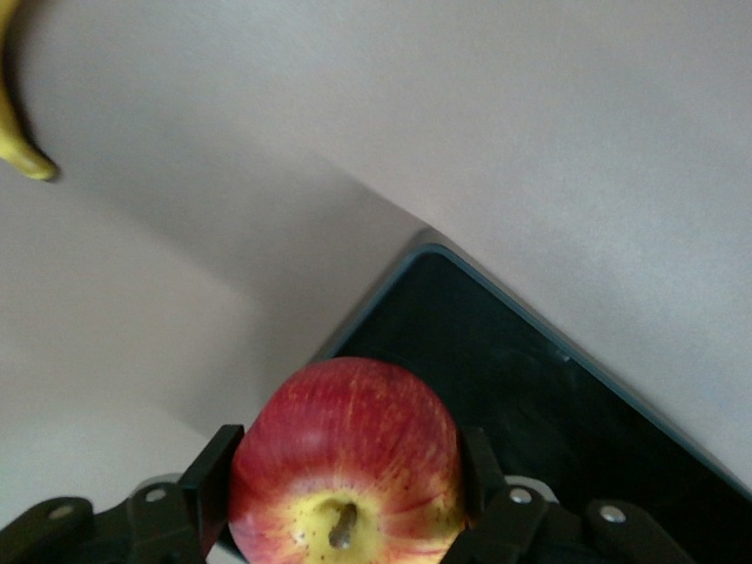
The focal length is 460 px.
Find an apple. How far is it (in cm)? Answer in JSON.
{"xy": [346, 475], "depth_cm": 11.5}
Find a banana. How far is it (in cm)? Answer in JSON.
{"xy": [17, 149], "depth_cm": 30.2}
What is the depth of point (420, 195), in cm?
31.2
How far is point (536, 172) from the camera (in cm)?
30.2
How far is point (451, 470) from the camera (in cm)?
12.4
